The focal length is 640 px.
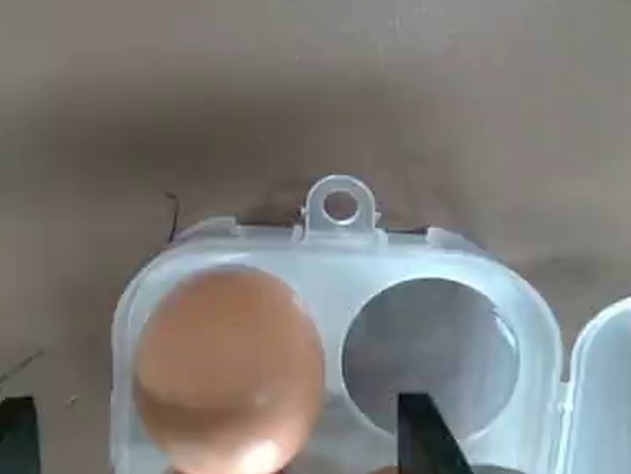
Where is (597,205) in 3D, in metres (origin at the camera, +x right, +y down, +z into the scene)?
(0.073, -0.009, 0.173)

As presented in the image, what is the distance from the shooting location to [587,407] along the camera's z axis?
0.499 feet

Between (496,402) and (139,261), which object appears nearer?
(496,402)

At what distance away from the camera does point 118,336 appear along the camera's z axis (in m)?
0.150

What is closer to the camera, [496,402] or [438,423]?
[438,423]

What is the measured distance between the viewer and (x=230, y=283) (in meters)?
0.140

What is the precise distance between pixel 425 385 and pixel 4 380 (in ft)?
0.389

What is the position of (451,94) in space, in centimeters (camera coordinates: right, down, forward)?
(3.4, -3.6, 16.4)

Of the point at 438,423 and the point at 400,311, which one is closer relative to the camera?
the point at 438,423

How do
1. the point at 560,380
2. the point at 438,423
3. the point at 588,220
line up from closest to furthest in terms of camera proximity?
the point at 438,423 → the point at 560,380 → the point at 588,220

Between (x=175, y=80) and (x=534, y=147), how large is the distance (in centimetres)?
9.4

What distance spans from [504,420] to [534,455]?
0.035ft

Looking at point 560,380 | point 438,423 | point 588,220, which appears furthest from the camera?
point 588,220

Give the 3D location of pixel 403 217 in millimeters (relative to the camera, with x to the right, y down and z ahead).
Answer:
(23, -6, 173)

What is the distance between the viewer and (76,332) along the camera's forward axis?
178mm

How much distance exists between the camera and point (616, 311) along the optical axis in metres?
0.141

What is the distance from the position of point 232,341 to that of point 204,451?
0.073 feet

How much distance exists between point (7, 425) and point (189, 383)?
0.036 metres

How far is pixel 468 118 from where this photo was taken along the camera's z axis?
6.53 inches

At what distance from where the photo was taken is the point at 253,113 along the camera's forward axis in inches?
6.47

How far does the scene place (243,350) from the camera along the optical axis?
13.3 centimetres

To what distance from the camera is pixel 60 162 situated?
0.166 m

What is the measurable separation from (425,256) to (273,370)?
0.042m
